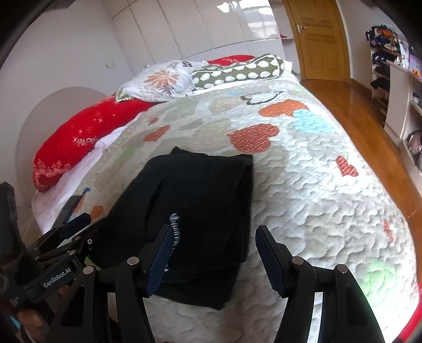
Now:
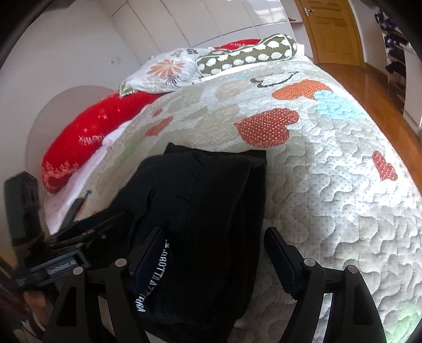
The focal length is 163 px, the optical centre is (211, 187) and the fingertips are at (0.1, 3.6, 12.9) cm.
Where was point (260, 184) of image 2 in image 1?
[249, 178]
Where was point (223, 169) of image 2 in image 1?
[225, 166]
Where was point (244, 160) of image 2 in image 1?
[239, 159]
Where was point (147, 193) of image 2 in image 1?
[156, 187]
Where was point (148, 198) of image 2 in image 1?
[156, 193]
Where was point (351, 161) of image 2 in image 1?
[317, 163]
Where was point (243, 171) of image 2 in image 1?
[239, 166]
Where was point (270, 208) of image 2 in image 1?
[256, 194]
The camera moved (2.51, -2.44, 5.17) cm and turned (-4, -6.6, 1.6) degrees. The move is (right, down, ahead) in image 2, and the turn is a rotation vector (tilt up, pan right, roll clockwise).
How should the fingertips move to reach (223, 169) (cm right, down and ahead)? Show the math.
In image 1: (225, 166)
Lens distortion: small
Corrected for the turn = (225, 166) rotated by (4, 6.6, -1.6) degrees = (244, 153)
Disparity in x = 244 - 223 = 21 px
Pixels from centre = 244 - 211 = 33 px
Depth = (focal length × move right - pixels from centre × move ahead) / disparity = (163 × 2.51 - 33 × 5.17) / 21 = (409.13 - 170.61) / 21 = 238.52 / 21 = 11.4 cm
Right of the camera = (x - centre x) × depth / focal length = (223 - 211) × 11.4 / 163 = 0.8 cm
Down from the camera = (y - centre y) × depth / focal length = (169 - 187) × 11.4 / 163 = -1.3 cm
Offset = (right, down, depth) - fingertips = (0.8, -1.3, 11.4) - (0.1, 3.6, 12.9) = (0.7, -4.9, -1.5) cm
Between the fingers? no
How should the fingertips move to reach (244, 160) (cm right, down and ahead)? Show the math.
In image 1: (239, 159)
Lens distortion: small
Corrected for the turn = (239, 159) rotated by (4, 6.6, -1.6) degrees = (258, 145)
Disparity in y = 145 - 160 = -15 px
Pixels from centre = 145 - 187 = -42 px
Depth = (focal length × move down - pixels from centre × move ahead) / disparity = (163 × (-2.44) - (-42) × 5.17) / (-15) = (-397.72 - (-217.14)) / (-15) = -180.58 / (-15) = 12.0 cm
Right of the camera = (x - centre x) × depth / focal length = (244 - 211) × 12.0 / 163 = 2.4 cm
Down from the camera = (y - centre y) × depth / focal length = (160 - 187) × 12.0 / 163 = -2.0 cm
Offset = (right, down, depth) - fingertips = (2.4, -2.0, 12.0) - (0.1, 3.6, 12.9) = (2.3, -5.6, -0.9) cm
Between the fingers? no
